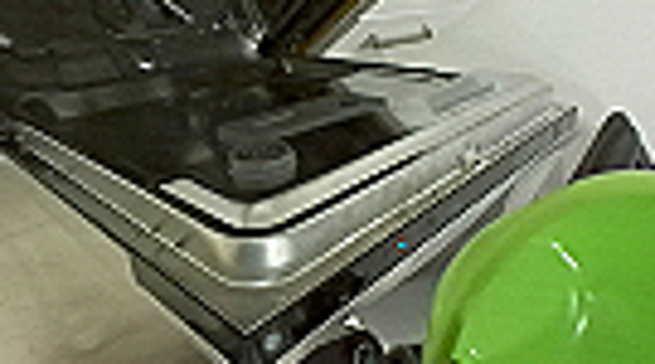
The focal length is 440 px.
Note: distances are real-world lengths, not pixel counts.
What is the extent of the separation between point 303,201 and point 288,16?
2.499 ft

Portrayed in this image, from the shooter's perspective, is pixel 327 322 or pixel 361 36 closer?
pixel 327 322

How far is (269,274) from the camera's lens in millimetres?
288

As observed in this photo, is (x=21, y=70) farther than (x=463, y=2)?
No

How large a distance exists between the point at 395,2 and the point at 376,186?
26.63 inches

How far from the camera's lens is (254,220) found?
29.2cm

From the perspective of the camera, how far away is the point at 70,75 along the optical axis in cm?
79.7

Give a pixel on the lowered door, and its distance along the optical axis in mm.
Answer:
(303, 196), 312 mm

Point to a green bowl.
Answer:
(618, 293)

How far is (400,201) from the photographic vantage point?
375mm

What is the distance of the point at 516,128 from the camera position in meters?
0.548

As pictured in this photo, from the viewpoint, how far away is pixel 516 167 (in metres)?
0.530

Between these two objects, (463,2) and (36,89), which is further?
(463,2)

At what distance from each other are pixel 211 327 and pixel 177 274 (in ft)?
0.168

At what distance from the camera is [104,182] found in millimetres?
396

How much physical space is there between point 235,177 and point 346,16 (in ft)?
2.136

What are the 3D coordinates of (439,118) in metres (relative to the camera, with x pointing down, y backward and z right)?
(-0.067, -0.460, 0.118)

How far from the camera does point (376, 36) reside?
1.049 meters

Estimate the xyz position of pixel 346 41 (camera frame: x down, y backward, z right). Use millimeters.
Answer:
(-318, -992, 45)
